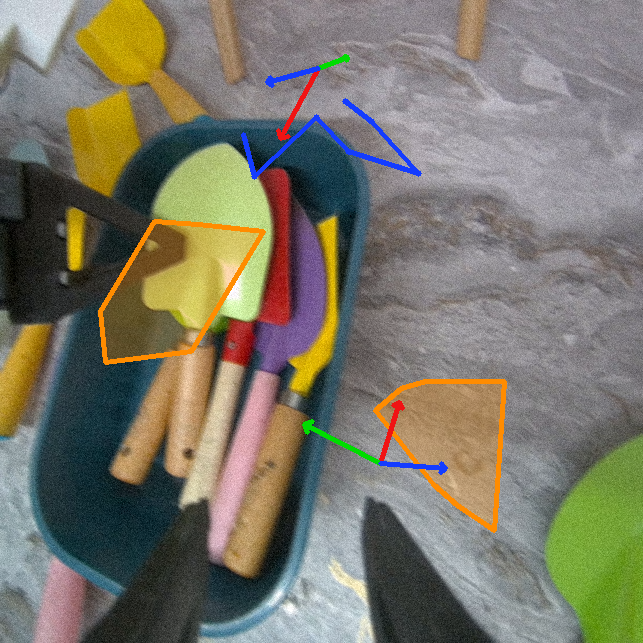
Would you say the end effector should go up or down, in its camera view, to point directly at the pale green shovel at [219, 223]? up
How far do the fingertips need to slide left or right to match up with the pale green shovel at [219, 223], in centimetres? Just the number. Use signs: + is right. -4.3
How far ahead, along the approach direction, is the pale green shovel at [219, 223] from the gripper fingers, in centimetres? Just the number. 15.3
